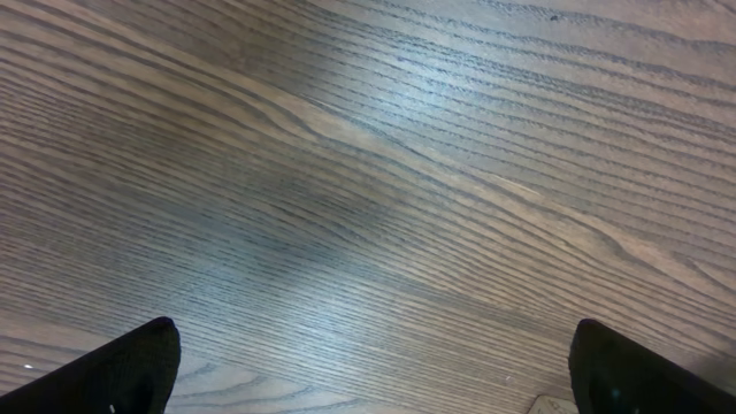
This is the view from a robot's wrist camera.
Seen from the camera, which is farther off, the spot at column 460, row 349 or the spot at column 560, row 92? It's the spot at column 460, row 349.
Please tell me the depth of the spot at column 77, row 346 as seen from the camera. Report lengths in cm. I'd estimate 20.5 cm.
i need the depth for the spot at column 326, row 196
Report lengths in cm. Approximately 19.5 cm.
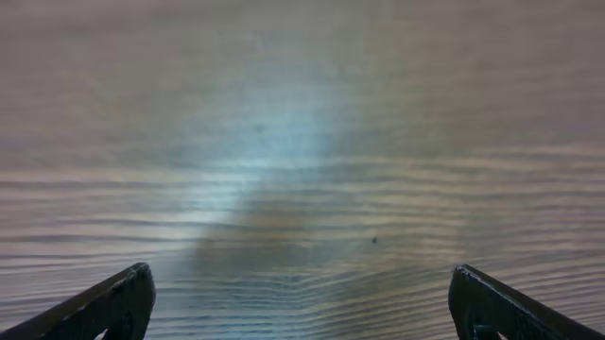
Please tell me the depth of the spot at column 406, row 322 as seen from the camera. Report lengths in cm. I'd estimate 19.6 cm.
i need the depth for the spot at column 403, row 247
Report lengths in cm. Approximately 20.1 cm.
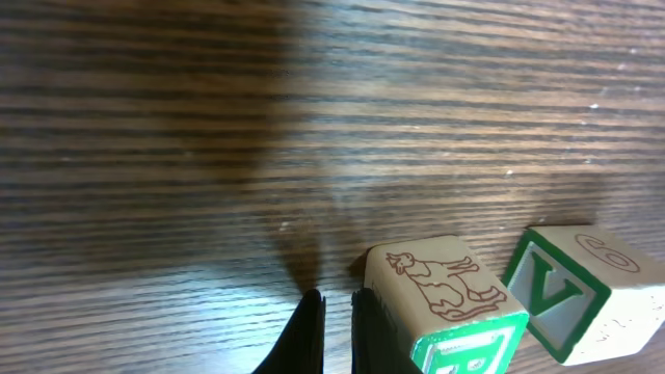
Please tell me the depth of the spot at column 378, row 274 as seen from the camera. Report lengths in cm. I'd estimate 9.0 cm.
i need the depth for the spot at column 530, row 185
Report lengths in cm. Approximately 10.0 cm.
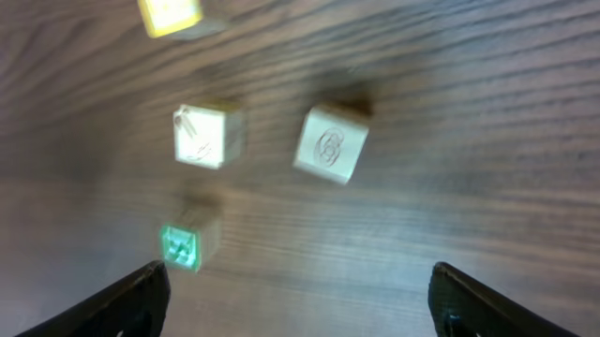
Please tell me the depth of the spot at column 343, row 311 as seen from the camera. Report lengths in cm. I'd estimate 22.2 cm.
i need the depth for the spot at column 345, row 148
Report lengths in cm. Approximately 14.9 cm.
